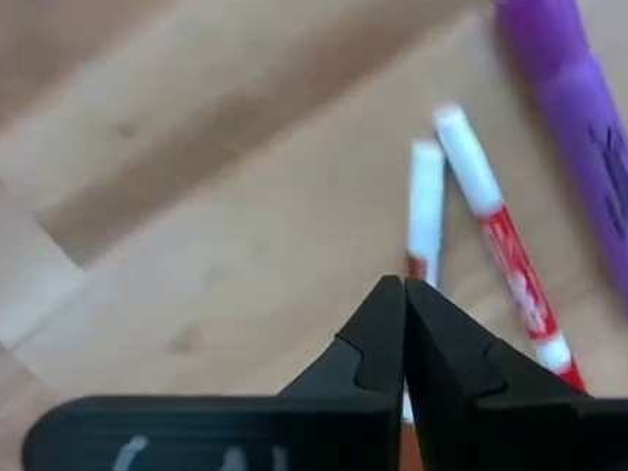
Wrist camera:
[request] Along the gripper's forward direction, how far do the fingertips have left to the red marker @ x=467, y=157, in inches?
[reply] Around 1.4 inches.
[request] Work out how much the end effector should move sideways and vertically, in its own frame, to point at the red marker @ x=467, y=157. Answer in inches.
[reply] Right 0.7 inches, up 1.1 inches.
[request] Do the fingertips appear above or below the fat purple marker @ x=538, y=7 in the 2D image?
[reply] Below.
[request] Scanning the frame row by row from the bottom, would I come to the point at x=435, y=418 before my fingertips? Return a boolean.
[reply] True.
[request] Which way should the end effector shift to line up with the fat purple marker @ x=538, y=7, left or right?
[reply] Right.
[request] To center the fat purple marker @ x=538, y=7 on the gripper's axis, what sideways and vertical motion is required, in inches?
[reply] Right 1.3 inches, up 2.6 inches.
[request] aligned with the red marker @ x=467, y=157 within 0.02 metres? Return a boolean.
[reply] False
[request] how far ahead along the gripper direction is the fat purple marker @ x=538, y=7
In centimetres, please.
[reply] Around 3.3 centimetres.
